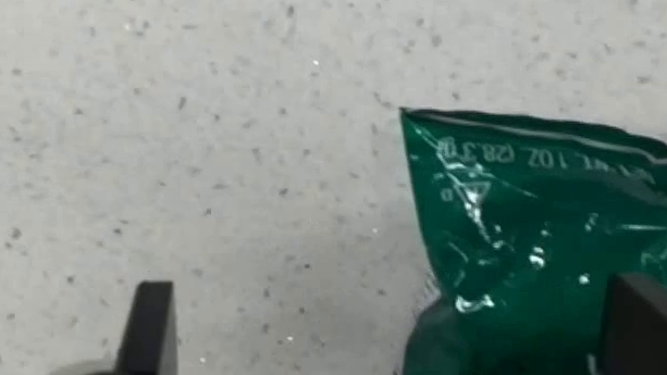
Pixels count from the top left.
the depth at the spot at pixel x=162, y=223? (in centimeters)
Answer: 23 centimeters
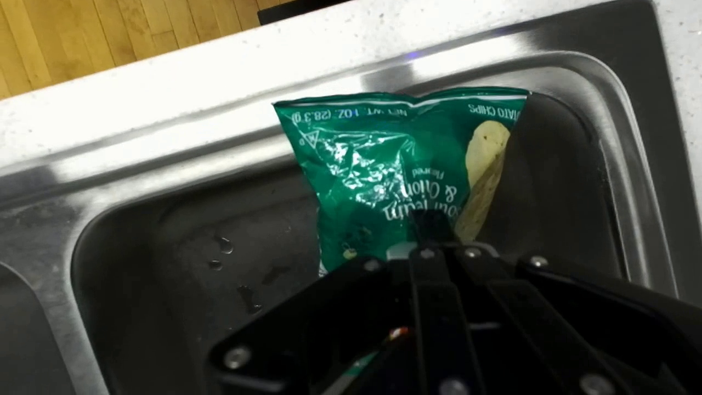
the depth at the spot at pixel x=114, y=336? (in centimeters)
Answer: 29 centimeters
